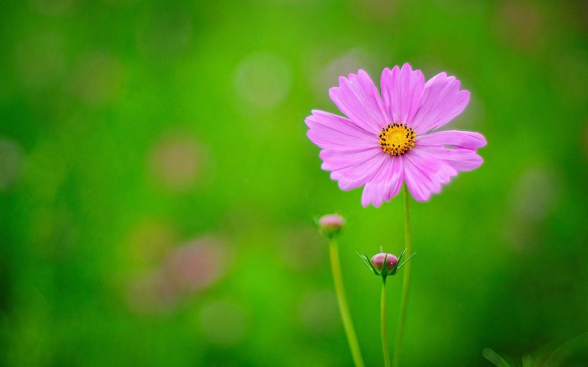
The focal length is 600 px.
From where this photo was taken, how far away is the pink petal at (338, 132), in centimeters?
23.6 centimeters or so.
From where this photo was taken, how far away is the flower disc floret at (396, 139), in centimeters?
23.8 centimeters or so.
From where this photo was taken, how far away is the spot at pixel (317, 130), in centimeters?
22.9 centimeters or so.
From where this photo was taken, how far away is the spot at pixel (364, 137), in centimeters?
24.6 centimeters or so.
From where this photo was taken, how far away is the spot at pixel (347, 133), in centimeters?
24.1 centimeters or so.
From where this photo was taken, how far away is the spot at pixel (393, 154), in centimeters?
23.9 centimeters or so.
